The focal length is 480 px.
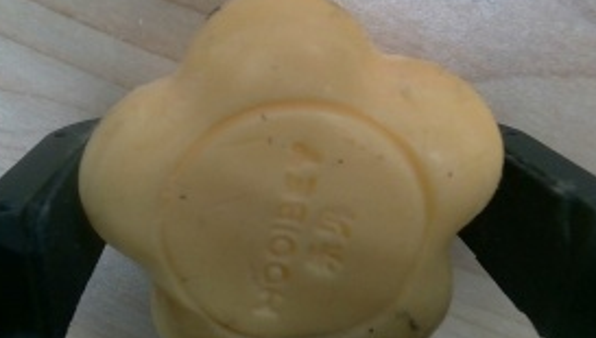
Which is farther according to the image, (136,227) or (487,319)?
(487,319)

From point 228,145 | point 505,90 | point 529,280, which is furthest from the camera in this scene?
point 505,90

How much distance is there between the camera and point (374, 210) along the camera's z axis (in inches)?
2.39

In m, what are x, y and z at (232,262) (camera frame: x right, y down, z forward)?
(-0.009, 0.012, 0.063)

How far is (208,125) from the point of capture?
5.7 cm

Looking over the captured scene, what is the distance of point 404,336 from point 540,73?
0.062 m

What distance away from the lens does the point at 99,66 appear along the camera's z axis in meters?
0.091

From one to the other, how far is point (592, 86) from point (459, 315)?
0.192 feet

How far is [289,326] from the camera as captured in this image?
68mm

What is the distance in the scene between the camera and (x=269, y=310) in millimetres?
66

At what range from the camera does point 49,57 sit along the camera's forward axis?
0.089 m

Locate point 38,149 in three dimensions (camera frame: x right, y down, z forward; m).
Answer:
(-0.042, -0.003, 0.073)

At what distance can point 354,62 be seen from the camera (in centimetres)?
5.7

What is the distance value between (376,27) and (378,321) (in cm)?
5.5

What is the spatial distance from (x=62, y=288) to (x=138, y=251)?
0.014 meters

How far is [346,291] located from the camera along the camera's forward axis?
65mm
